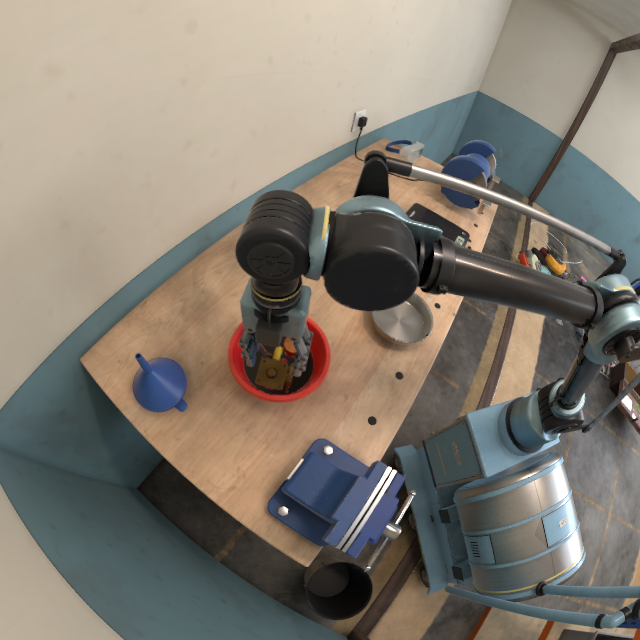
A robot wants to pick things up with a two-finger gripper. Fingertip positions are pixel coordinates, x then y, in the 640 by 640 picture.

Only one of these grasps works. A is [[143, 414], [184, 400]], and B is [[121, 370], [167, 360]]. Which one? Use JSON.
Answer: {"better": "B", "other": "slips"}

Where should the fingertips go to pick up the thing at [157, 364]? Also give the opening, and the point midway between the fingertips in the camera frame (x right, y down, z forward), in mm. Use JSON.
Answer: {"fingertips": [[135, 373], [152, 355]], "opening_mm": 46, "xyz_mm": [-301, 76, 483]}

